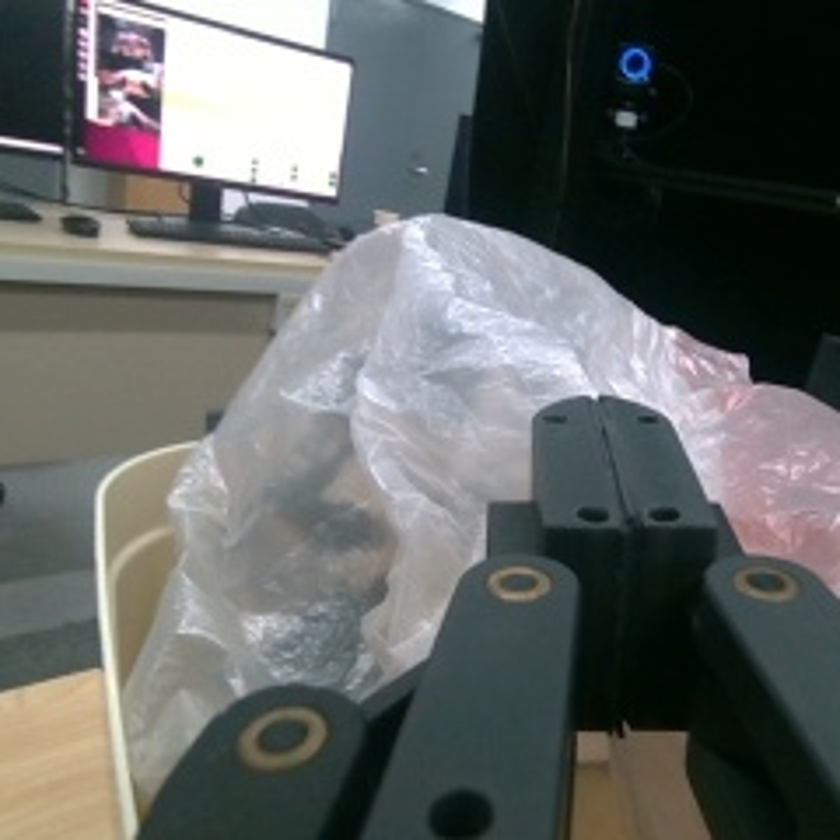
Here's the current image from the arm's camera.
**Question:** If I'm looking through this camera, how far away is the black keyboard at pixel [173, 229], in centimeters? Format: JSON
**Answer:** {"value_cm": 162.9}

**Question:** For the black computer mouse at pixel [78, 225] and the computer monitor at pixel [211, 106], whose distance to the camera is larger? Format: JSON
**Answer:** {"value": "computer monitor"}

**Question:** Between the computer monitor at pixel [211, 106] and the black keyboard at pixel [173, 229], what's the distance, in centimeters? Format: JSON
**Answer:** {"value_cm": 30.2}

